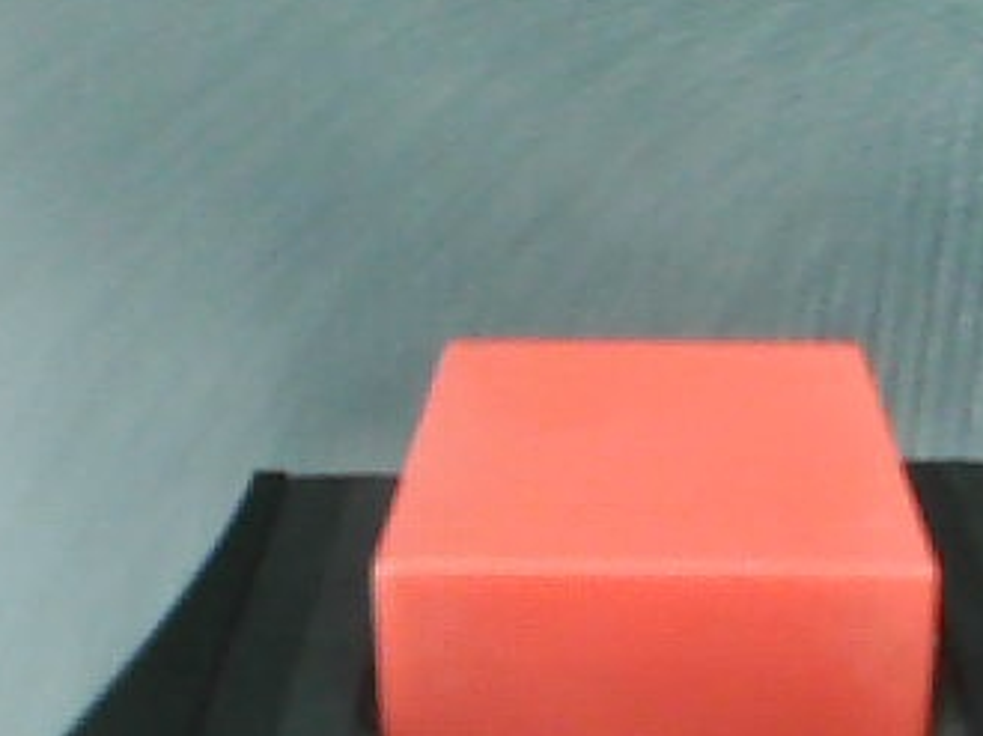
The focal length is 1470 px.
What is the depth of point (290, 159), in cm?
14.5
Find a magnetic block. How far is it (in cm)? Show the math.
Location: (656, 573)
Edges: (376, 637), (933, 637)
Size in the image = 933 − 376 = 557 px
Real size ≈ 3.3 cm
Distance from the camera = focal length × real size / size in the image = 1470 × 3.3 / 557 = 8.7 cm
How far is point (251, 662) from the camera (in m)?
0.087
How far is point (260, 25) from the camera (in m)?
0.140
